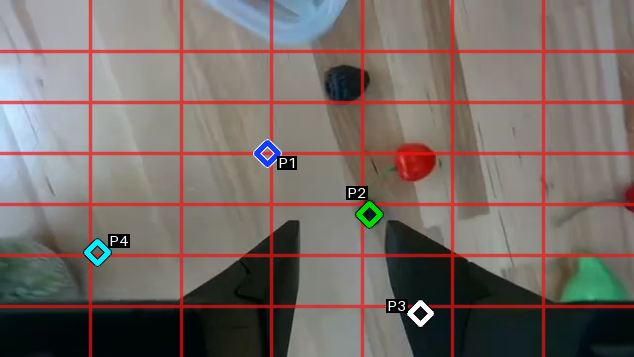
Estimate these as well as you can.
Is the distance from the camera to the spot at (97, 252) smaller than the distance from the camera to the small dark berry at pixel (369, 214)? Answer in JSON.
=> {"answer": false}
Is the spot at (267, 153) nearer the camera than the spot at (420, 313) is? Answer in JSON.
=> {"answer": false}
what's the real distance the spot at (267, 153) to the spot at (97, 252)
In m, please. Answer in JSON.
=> {"answer_m": 0.154}
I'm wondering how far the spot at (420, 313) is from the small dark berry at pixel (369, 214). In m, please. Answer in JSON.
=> {"answer_m": 0.130}
